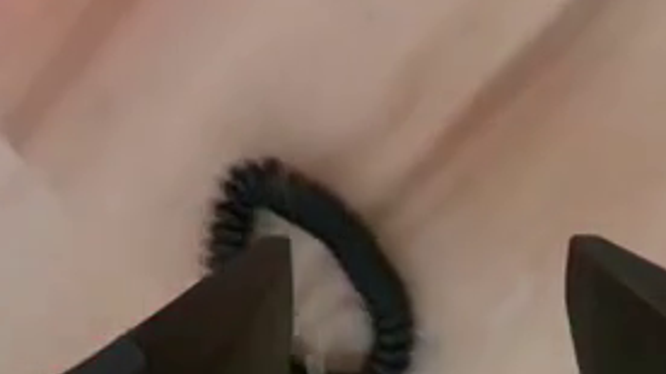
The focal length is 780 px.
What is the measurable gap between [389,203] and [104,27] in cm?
7.4

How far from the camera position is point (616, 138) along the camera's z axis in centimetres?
15.8

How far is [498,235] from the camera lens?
16.6cm

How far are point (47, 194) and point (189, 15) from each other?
0.053m

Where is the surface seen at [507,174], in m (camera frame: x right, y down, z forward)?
(0.037, -0.003, 0.163)

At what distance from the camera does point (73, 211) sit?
0.594 feet

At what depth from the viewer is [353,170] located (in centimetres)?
16.9

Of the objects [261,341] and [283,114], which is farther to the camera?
[283,114]

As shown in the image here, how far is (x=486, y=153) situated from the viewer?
163 millimetres

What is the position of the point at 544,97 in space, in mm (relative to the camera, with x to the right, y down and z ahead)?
(44, -19, 159)

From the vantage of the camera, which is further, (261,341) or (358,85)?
(358,85)

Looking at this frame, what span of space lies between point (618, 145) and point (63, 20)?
0.403 feet

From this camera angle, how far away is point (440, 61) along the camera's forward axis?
161 mm

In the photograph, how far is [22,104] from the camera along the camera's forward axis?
0.178 m

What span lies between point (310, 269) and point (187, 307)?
0.089 meters

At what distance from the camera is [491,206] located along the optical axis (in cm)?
16.5

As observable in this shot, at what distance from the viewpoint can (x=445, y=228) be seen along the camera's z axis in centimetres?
16.8

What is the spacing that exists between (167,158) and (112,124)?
0.048ft

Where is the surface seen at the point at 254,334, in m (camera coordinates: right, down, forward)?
(-0.008, 0.015, 0.084)
